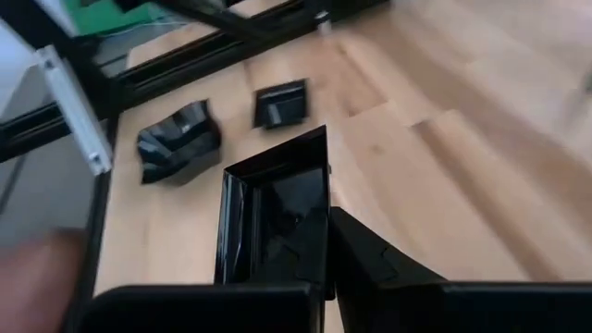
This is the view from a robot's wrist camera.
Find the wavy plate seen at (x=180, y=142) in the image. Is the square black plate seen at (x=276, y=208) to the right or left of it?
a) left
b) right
b)
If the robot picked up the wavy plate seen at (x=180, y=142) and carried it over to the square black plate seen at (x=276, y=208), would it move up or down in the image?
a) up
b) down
b)
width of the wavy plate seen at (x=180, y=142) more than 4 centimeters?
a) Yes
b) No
a)
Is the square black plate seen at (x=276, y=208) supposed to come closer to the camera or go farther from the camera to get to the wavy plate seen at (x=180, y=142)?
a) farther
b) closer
a)
